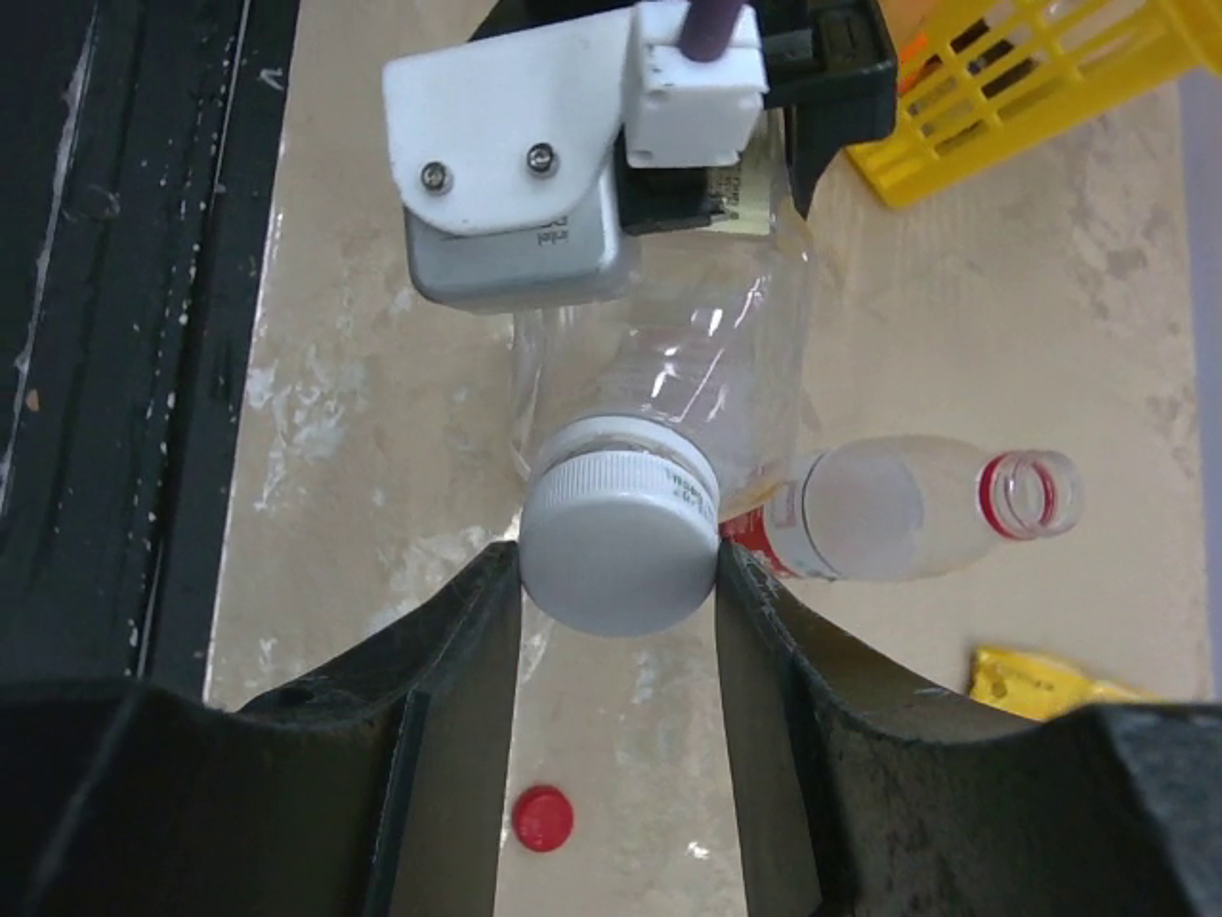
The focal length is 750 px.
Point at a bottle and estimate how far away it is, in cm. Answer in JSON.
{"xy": [898, 507], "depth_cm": 28.1}
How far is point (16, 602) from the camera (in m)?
0.332
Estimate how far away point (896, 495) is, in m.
0.283
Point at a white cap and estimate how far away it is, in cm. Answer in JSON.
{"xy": [617, 543], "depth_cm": 13.8}
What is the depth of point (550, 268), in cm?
13.4
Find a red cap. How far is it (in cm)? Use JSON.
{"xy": [541, 810], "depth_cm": 39.4}
